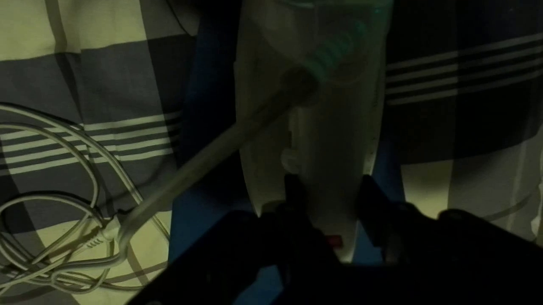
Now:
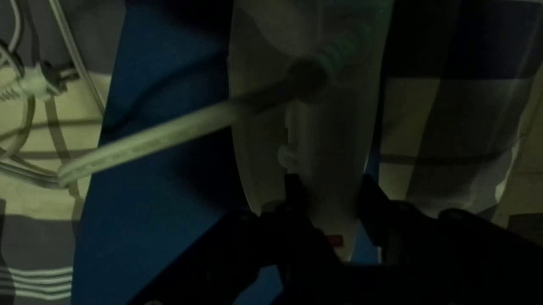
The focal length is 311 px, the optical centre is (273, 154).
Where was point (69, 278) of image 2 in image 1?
out of view
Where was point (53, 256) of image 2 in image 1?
out of view
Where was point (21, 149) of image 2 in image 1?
[106, 277]
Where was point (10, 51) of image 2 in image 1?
[90, 208]
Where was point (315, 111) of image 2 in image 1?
moved
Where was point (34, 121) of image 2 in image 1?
[114, 253]
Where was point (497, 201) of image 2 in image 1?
[536, 235]
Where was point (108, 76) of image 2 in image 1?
[167, 210]
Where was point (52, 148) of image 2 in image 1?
[131, 271]
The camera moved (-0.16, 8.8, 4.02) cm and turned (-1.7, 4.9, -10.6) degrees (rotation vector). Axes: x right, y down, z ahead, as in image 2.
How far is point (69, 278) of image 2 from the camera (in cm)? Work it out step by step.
Match in image 1: out of view, so can't triangulate
Depth by eye: about 33.5 cm
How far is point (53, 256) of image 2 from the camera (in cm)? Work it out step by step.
Match in image 1: out of view, so can't triangulate
Depth by eye: about 32.6 cm
